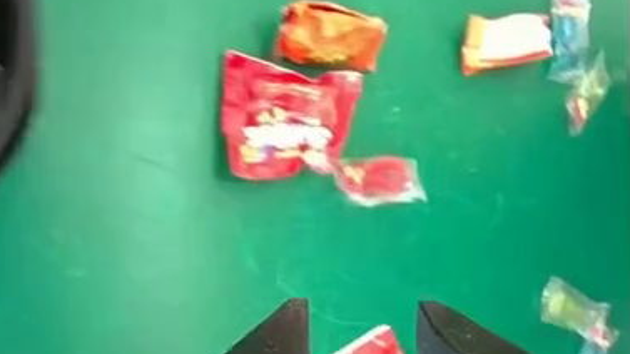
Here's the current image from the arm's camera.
Measured from the camera, the point at (398,2) is 37.5 centimeters away.
Out of the point at (76,257) and the point at (353,111), closest to the camera is the point at (76,257).
The distance from the camera to the point at (253,20) is 32.1 centimeters.
The point at (383,144) and the point at (398,2) are 9.7 centimeters apart.
Between the point at (253,20) and the point at (353,111), the distance is 8.3 centimeters.
From the look of it, the point at (383,144) is 36.3 centimeters from the camera.
Looking through the camera, the point at (82,201) is about 27.0 centimeters away.
The range from the camera to the point at (66,157) is 26.7 centimeters.
